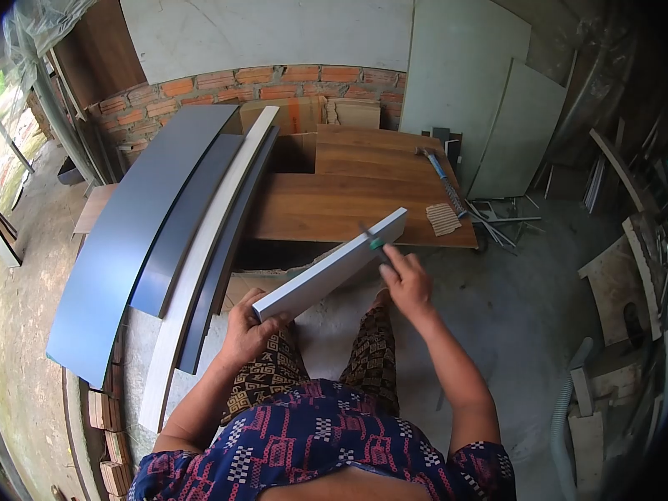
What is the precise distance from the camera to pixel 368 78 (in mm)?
1004

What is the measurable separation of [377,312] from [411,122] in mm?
858

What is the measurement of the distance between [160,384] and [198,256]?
0.275 meters

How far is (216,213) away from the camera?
1.747 feet

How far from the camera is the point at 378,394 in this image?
1.690 ft

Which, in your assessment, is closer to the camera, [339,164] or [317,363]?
[339,164]

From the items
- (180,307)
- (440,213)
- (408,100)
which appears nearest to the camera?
(180,307)

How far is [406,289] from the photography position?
431 millimetres

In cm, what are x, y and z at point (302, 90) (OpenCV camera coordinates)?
(-13.1, -72.2, 99.4)

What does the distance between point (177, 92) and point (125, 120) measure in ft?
1.168

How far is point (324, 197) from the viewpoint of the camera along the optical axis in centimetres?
66.5

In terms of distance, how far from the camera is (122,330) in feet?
2.944

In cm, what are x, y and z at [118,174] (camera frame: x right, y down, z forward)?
(-121.1, -41.9, 101.7)

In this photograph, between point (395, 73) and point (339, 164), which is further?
point (395, 73)

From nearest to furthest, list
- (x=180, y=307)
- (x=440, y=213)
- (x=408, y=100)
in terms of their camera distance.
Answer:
(x=180, y=307)
(x=440, y=213)
(x=408, y=100)

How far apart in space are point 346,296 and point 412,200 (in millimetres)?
601

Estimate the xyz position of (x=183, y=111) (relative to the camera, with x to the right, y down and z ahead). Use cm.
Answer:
(-52.0, -48.4, 68.7)

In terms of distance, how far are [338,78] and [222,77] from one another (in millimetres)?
531

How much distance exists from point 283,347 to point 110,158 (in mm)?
1391

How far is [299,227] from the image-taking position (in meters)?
0.609

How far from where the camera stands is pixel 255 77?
89.1 centimetres

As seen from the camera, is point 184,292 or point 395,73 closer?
point 184,292

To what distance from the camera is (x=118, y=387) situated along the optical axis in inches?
28.88
